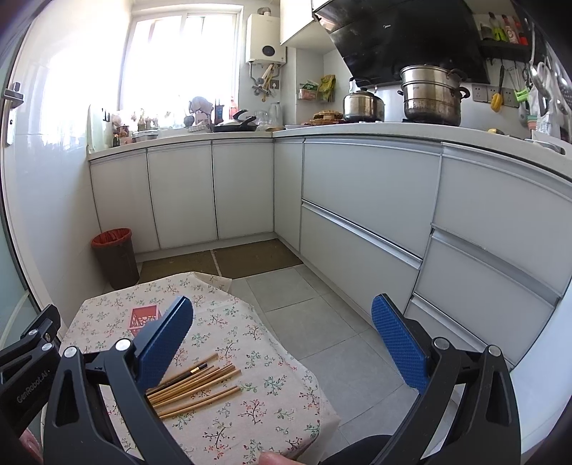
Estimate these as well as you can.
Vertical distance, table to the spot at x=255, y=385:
0.000 m
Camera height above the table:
0.426 m
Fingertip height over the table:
0.340 m
